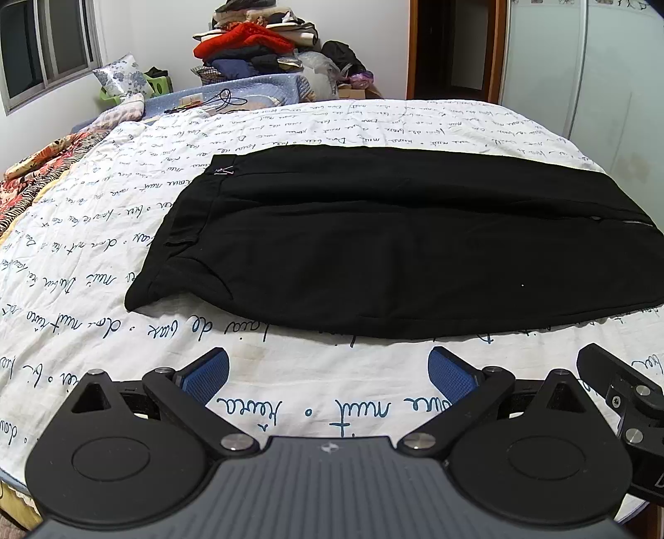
The spot at (x=407, y=114) and the spot at (x=495, y=57) differ in depth, and the closer of them is the spot at (x=407, y=114).
Seen from the camera, the spot at (x=329, y=75) lies at a depth of 202.3 centimeters.
The straight-line distance between the spot at (x=158, y=68) and the spot at (x=299, y=176) is 308.0 centimeters.
The z-distance from the camera to the spot at (x=299, y=176) is 37.2 centimeters.
distance from the spot at (x=495, y=57) to the spot at (x=329, y=75) is roughly 125.2 centimeters
The distance from the camera to the spot at (x=244, y=273) is 26.5 centimeters.
Seen from the camera, the spot at (x=158, y=68) lies at a depth of 216.6 centimeters.
